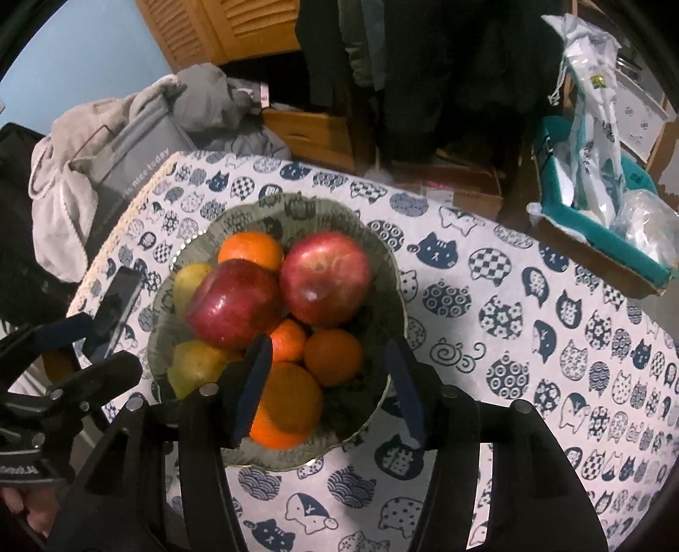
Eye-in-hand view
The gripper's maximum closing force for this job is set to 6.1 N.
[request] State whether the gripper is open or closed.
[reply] It is open.
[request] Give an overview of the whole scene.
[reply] A bowl of mixed fruit sits on a table covered with a white cloth printed with dark blue cats. A dark phone-like object lies on the left, with crumpled clothing or fabric beyond it. Dark hanging clothes, wooden furniture and a box of plastic-wrapped items are in the background.
[request] What's the distance to the grey patterned bowl at (382, 272) from the camera position? Give it in centimeters.
[reply] 19.4
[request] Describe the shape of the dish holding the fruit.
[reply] The dish is roughly round with a slightly scalloped rim.
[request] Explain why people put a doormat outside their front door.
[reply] A doormat lets people wipe dirt and water off their shoes before going inside.
[request] Is point (277, 287) located more distant from the camera compared to point (236, 170)?
[reply] No.
[request] Quick one: depth of the tablecloth at (531, 340)? Give it in centimeters.
[reply] 16.2
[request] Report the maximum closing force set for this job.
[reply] 6.1 N
